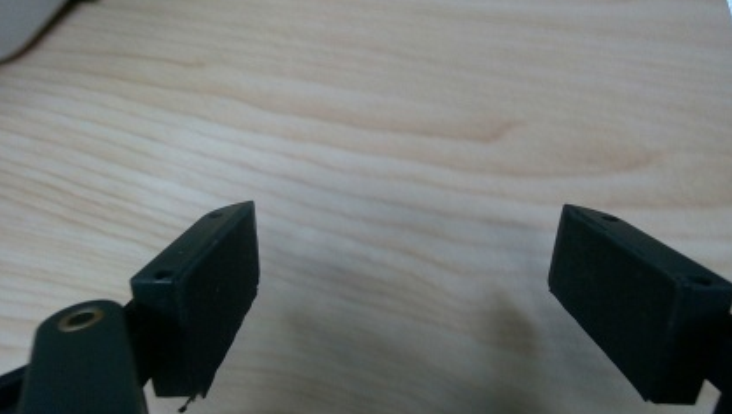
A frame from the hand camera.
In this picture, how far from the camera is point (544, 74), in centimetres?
16 centimetres

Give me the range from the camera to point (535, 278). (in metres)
0.12 metres

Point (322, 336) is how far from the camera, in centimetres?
11 centimetres

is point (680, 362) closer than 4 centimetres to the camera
No

